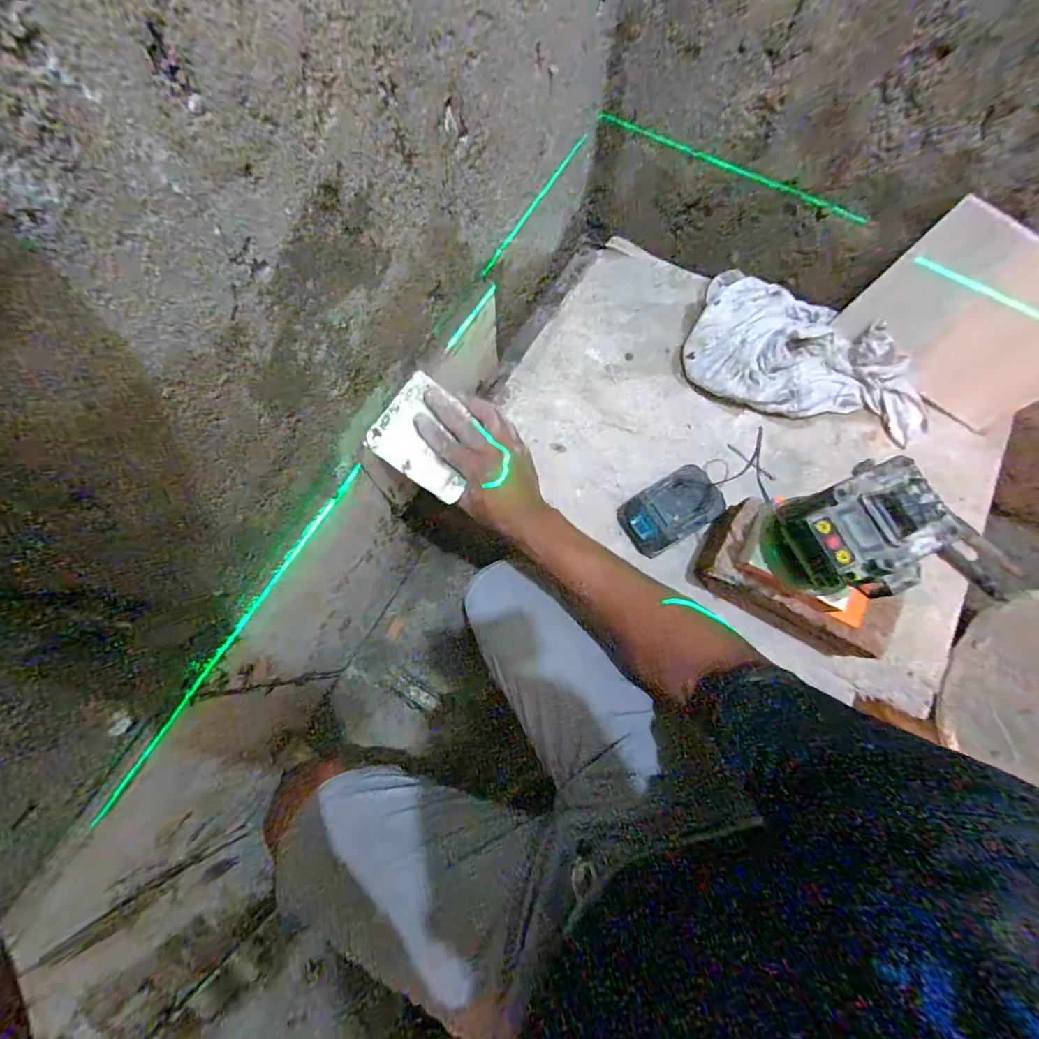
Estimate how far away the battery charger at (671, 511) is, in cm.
58.3
